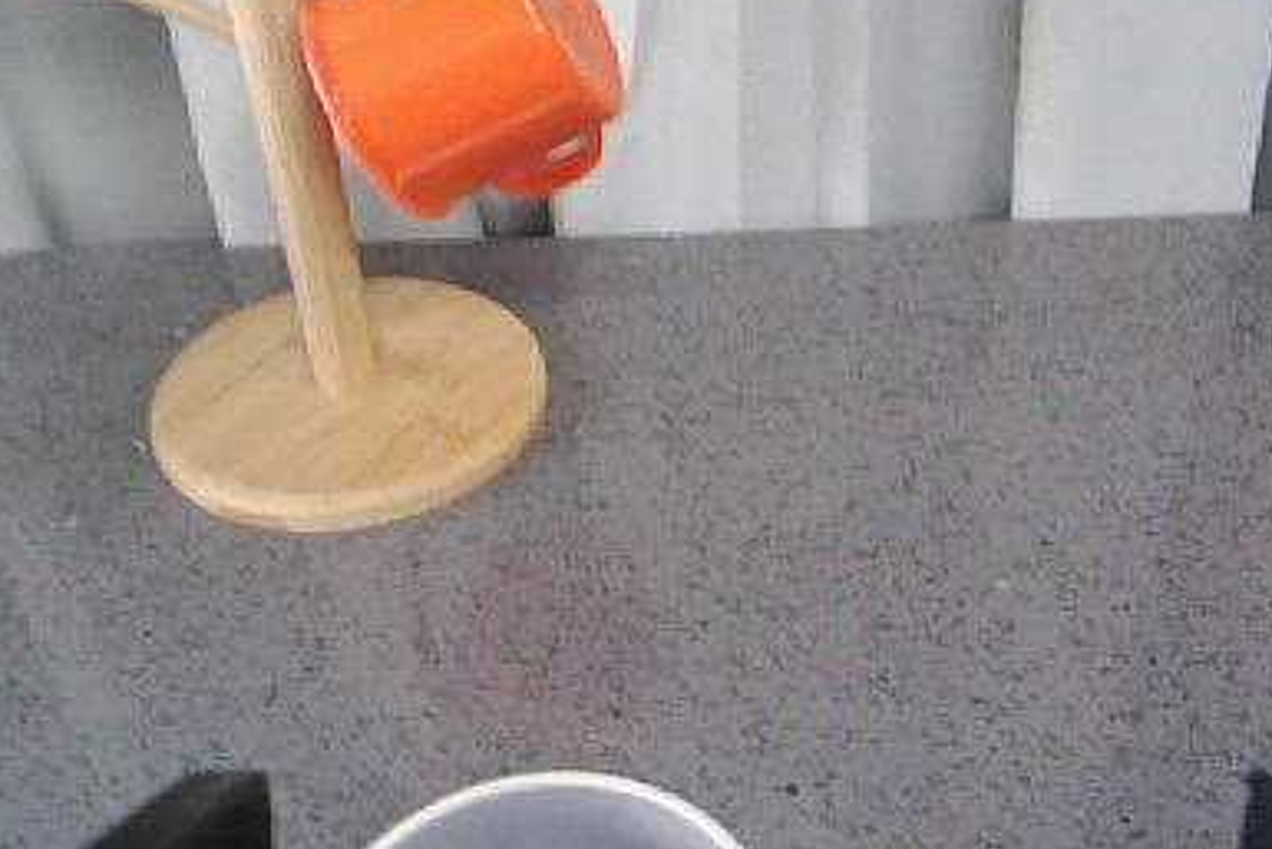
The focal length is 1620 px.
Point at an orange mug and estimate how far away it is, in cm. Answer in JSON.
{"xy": [467, 74], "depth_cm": 45.5}
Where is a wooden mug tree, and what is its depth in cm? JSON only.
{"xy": [348, 404], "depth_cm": 54.7}
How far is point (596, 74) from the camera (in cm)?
47.5
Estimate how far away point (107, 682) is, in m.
0.467
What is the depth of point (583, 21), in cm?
48.3
